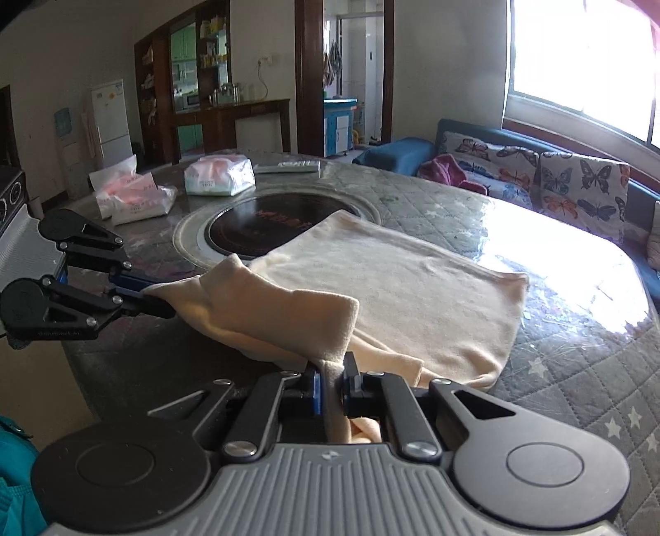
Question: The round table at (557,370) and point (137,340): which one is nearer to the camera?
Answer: The round table at (557,370), I think.

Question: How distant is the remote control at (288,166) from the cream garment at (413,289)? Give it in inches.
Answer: It comes to 19.0 inches.

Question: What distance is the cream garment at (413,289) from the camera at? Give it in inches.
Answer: Estimated at 12.1 inches.

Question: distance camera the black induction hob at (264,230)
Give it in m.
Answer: That's 0.436 metres.

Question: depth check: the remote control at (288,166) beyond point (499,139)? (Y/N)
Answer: N.

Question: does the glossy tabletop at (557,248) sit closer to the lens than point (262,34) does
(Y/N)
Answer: Y.

